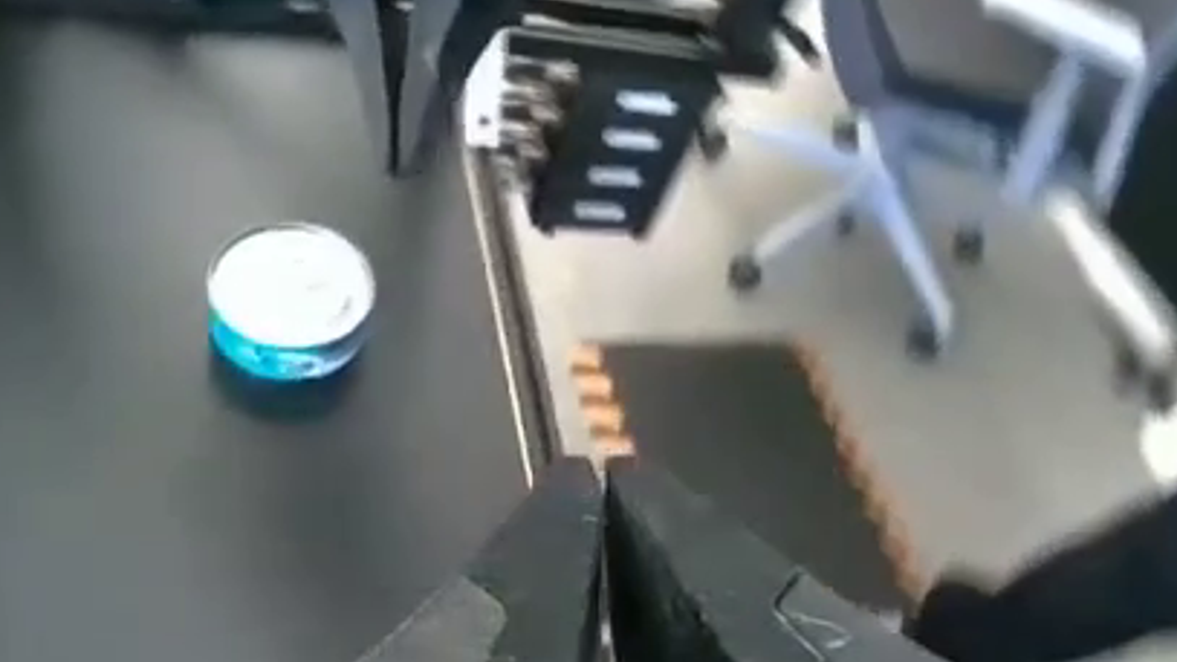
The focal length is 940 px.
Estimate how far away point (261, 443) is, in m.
0.469
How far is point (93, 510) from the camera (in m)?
0.427
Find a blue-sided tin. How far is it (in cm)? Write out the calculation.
Pixel: (293, 307)
Edge pixels: (209, 304), (374, 304)
Span in pixels = 374 − 209 = 165 px
True span ≈ 8.3 cm
Depth = focal length × true span ÷ span in pixels = 940 × 8.3 ÷ 165 = 47.3 cm
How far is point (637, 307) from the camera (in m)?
1.713
